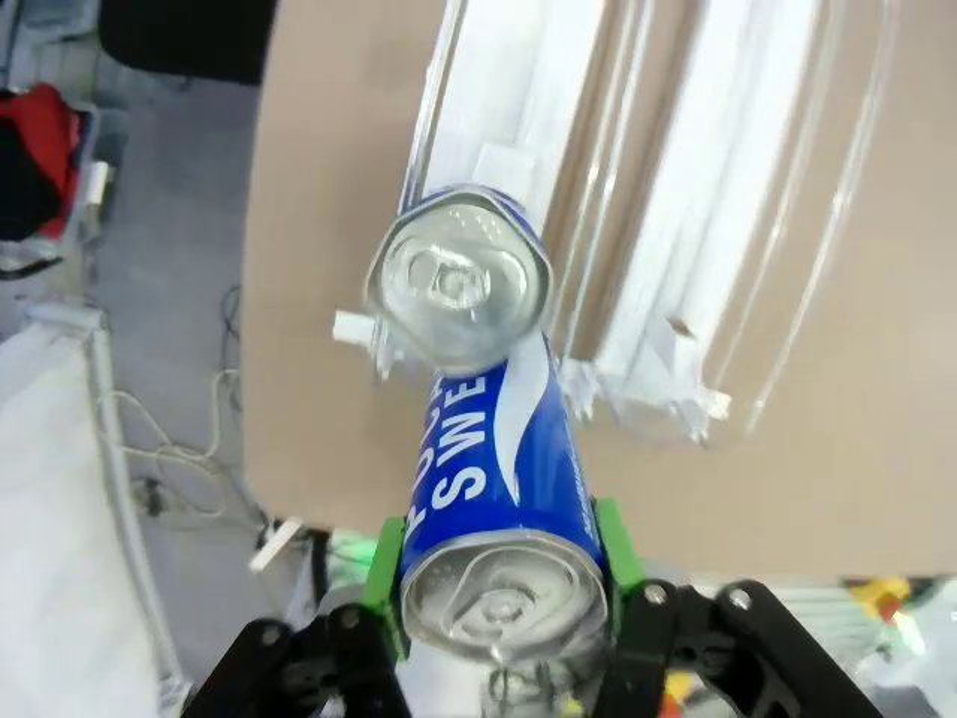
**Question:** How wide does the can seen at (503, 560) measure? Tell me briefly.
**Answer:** About 4.4 cm across.

